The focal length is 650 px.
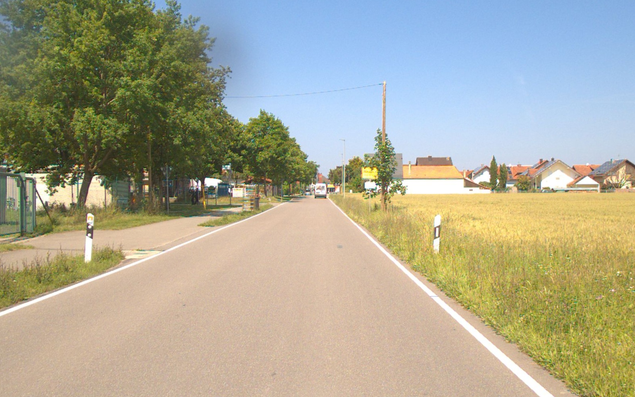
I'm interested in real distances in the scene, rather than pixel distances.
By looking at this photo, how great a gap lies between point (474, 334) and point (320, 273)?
572cm

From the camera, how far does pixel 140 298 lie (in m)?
9.39

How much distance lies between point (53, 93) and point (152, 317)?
98.2 feet

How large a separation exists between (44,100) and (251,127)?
4670 cm

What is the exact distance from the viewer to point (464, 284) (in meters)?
9.63

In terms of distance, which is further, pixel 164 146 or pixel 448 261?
pixel 164 146

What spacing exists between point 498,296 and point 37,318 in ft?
19.5

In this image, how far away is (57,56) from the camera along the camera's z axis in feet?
104

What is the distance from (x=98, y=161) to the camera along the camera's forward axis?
38.5 meters

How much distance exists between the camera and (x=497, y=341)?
6.76 m

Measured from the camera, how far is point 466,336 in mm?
6991

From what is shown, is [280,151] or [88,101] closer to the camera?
[88,101]

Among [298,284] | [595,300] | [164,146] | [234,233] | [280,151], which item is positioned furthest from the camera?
[280,151]

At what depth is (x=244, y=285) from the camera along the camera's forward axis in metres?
10.8

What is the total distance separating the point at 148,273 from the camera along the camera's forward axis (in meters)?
12.3

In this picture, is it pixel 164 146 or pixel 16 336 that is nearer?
pixel 16 336

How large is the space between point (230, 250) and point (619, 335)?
12.2 meters

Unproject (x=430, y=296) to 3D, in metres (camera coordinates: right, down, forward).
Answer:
(1.69, 1.41, 9.72)

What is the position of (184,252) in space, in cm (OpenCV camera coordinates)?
(-336, 131, 1649)

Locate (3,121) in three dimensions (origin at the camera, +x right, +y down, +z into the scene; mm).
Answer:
(-15819, -3680, 33078)

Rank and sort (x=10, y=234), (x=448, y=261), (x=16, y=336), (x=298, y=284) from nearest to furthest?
(x=16, y=336) → (x=298, y=284) → (x=448, y=261) → (x=10, y=234)

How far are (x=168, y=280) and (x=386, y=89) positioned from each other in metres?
27.9

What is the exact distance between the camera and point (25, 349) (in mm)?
6419
